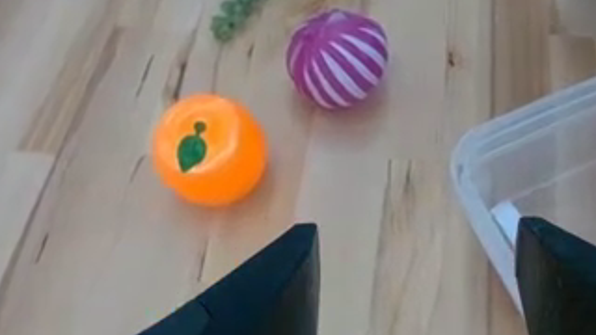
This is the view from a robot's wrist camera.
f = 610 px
Question: To bring the toy orange near (x=207, y=134) horizontally closer to the striped ball, is moving it leftward in the image the wrong way?
Answer: Yes

Question: With a barrier placed midway between the toy orange near (x=207, y=134) and the striped ball, which side of it in the image, right or left, would the arm reach to grab the striped ball?
Answer: Right

Question: Reading the image line by line, starting at the top like a page of text, which of the toy orange near (x=207, y=134) or the striped ball comes later?
Answer: The toy orange

